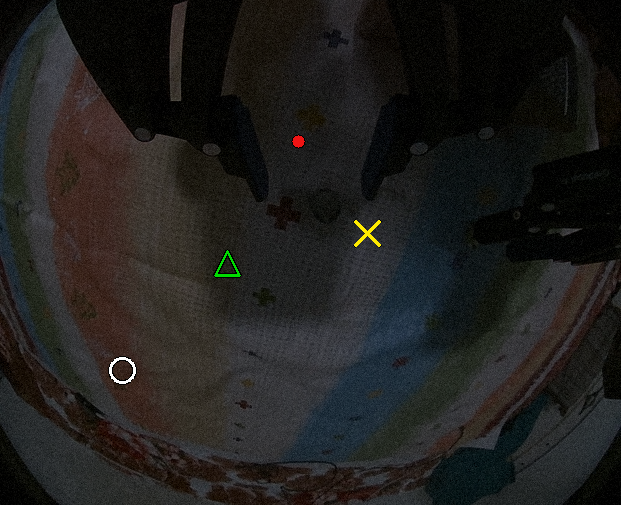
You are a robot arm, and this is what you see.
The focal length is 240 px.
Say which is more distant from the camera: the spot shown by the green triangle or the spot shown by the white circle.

spot shown by the white circle

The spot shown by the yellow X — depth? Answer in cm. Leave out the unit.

14.6

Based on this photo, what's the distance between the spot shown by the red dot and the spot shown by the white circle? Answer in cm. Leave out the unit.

31.4

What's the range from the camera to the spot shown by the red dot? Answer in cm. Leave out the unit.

12.2

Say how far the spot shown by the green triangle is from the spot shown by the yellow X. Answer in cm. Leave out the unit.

9.1

